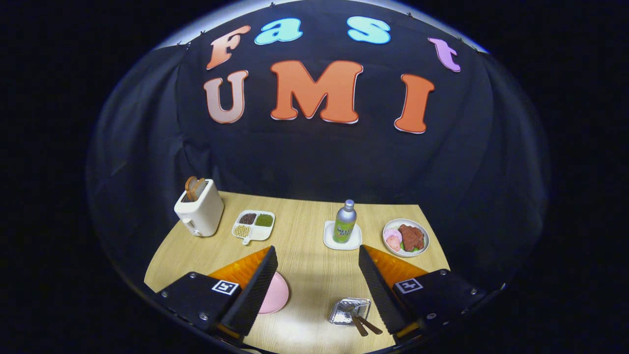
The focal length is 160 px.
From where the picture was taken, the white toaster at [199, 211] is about 41.1 cm away.
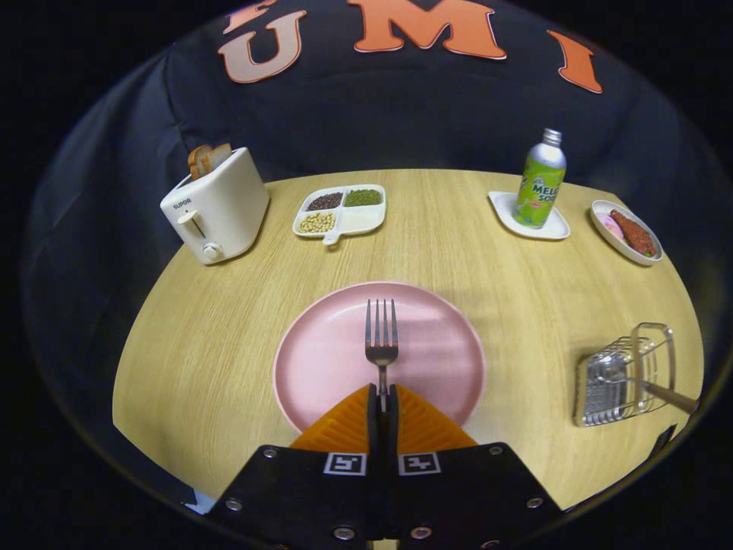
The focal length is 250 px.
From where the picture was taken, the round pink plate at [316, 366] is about 23.7 cm away.
